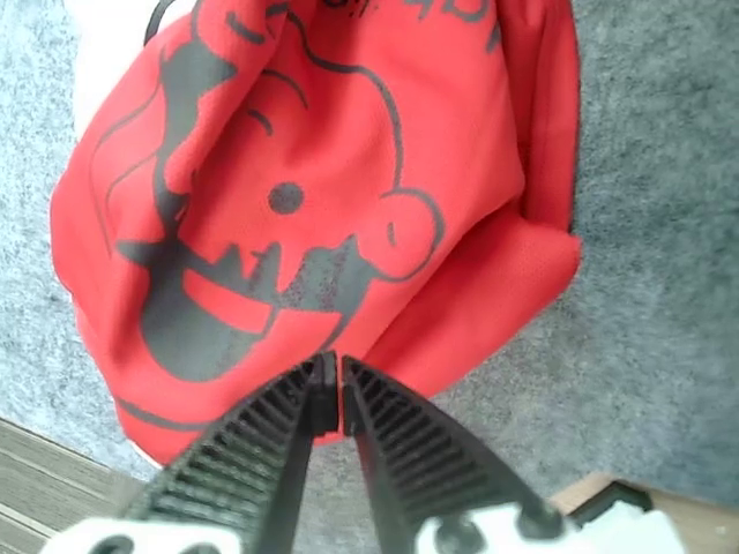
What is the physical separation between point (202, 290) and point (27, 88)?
0.607 feet

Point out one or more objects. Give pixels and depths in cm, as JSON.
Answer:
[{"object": "red shirt", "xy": [313, 196], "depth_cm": 14.9}]

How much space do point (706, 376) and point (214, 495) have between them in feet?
0.629

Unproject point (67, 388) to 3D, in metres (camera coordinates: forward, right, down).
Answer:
(0.276, -0.158, 0.058)

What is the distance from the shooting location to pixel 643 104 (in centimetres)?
19.3

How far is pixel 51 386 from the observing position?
278 millimetres

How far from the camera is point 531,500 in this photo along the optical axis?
7.7 centimetres

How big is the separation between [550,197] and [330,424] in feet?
0.422

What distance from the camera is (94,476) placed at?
3.643 feet

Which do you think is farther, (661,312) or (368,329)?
(661,312)

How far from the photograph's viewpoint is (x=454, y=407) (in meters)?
0.226

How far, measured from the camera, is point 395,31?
158mm

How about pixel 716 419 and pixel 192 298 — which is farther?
pixel 716 419

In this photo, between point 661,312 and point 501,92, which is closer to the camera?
point 501,92

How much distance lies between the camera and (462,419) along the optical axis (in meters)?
0.226

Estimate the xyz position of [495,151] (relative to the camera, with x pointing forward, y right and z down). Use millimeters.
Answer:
(154, 38, -37)

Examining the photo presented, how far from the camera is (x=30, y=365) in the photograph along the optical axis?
280 millimetres
